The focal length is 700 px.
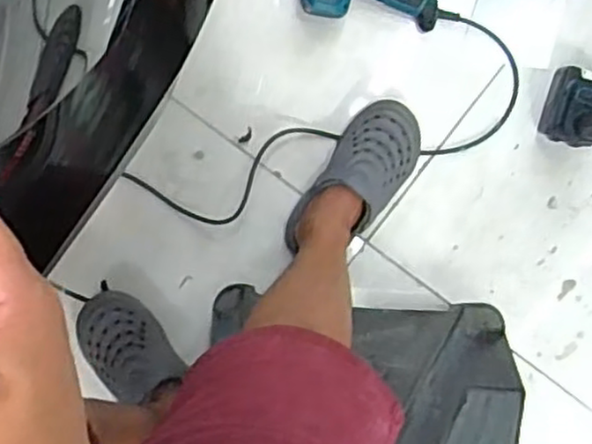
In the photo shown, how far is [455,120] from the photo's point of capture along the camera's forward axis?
3.470ft

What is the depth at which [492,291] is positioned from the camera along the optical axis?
110.5 cm

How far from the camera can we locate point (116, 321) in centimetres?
105.4

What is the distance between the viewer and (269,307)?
0.791m

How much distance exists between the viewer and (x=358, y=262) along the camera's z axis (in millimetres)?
1097

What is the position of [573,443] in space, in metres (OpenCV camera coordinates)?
(0.446, 0.355, 1.128)

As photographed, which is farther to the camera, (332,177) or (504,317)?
(504,317)

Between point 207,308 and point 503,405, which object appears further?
point 207,308

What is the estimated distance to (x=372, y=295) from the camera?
1.099m

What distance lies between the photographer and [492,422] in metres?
0.928

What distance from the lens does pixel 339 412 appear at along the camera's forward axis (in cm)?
57.7

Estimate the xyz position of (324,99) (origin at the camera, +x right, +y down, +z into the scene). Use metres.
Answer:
(0.044, -0.187, 1.057)

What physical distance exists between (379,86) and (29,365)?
0.892m

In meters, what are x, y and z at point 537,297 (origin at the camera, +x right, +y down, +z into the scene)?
(0.387, 0.120, 1.109)

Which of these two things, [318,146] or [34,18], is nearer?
[34,18]

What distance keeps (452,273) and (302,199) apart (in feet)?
0.873

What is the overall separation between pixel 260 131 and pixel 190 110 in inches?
4.28

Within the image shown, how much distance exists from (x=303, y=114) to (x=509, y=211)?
357 millimetres

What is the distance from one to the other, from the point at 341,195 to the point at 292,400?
460 millimetres

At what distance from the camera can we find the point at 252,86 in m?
1.049

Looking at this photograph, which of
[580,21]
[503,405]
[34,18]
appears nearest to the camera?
[34,18]

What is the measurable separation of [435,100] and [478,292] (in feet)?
1.020

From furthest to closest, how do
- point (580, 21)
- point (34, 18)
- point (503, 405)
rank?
1. point (580, 21)
2. point (503, 405)
3. point (34, 18)
